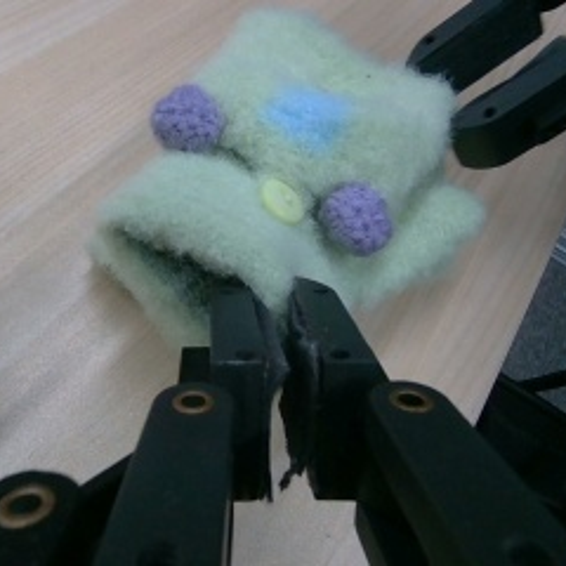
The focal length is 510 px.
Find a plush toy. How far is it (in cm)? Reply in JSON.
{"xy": [293, 189], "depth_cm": 10.0}
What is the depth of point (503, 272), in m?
0.181
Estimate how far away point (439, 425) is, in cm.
6.1
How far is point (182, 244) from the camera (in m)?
0.093
